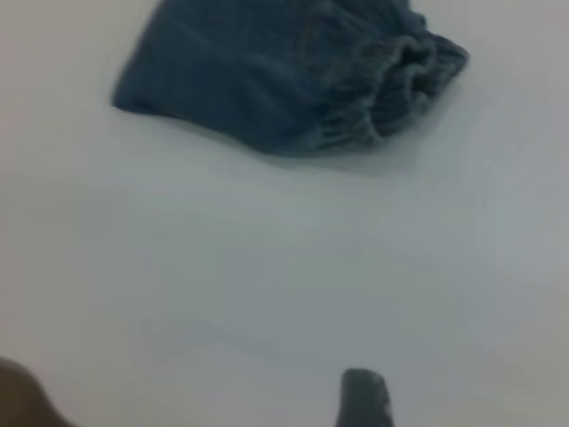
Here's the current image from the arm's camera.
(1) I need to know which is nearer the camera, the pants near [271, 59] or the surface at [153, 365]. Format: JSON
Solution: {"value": "surface at [153, 365]"}
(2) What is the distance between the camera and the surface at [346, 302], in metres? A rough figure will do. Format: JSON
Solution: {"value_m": 0.47}
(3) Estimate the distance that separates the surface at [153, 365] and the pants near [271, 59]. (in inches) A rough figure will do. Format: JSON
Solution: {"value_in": 11}
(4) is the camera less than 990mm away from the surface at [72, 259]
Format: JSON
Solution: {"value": true}
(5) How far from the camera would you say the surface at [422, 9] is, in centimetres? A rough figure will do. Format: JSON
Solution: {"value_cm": 65}
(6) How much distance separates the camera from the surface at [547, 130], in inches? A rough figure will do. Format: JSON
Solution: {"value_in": 22}
